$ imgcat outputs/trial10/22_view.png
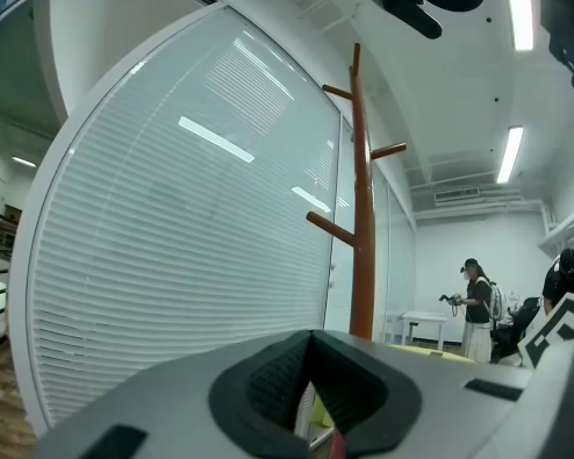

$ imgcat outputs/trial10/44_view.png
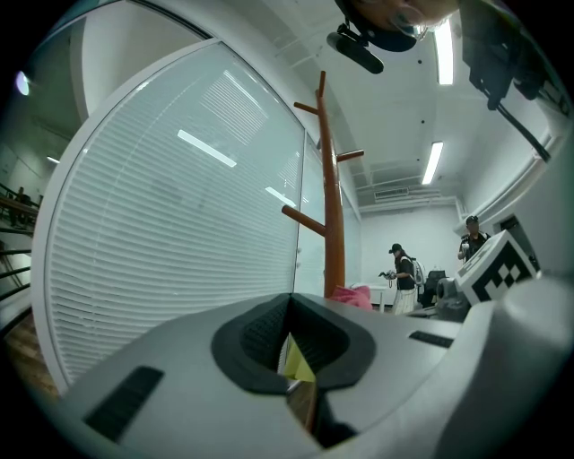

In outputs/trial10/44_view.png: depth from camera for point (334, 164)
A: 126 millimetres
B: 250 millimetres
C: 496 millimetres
B
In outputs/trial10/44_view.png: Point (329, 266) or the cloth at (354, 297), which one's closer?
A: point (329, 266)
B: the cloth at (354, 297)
B
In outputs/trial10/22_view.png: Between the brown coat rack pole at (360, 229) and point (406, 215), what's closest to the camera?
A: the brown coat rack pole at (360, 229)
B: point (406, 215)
A
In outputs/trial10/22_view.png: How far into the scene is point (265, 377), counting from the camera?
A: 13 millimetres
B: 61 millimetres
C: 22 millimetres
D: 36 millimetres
B
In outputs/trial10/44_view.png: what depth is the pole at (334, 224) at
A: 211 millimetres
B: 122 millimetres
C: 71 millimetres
A
